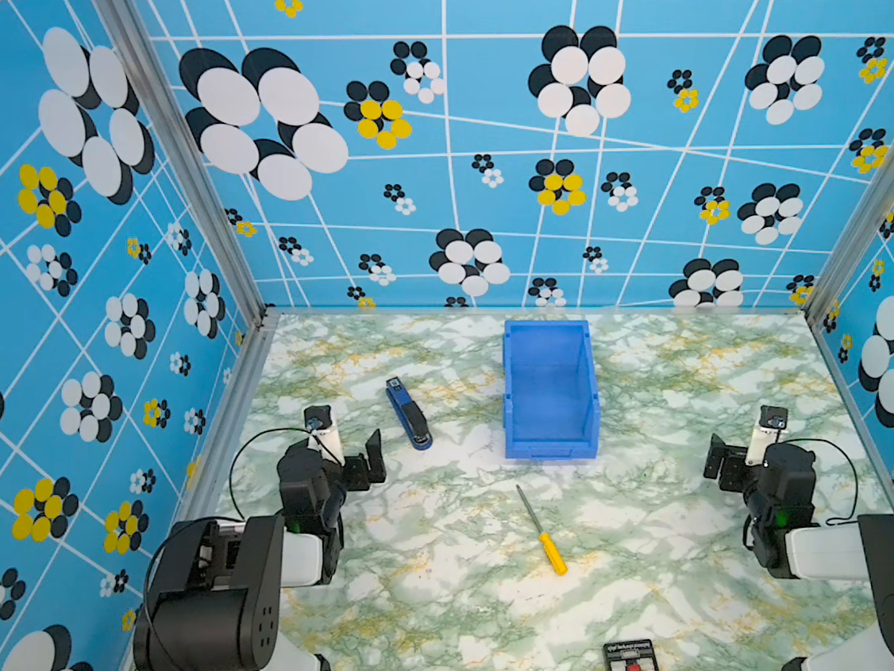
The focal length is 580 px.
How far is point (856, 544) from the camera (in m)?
0.570
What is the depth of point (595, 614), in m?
0.847
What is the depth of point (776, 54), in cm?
87.4
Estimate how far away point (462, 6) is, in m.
0.826
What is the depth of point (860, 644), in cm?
56.3
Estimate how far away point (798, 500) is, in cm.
73.1
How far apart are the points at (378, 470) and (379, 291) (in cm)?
47.7
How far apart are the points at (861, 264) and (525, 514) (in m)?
0.797
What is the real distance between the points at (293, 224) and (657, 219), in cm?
68.5
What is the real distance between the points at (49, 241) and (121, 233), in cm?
13.3
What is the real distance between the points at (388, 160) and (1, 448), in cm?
67.6
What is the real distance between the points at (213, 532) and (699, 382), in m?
0.866
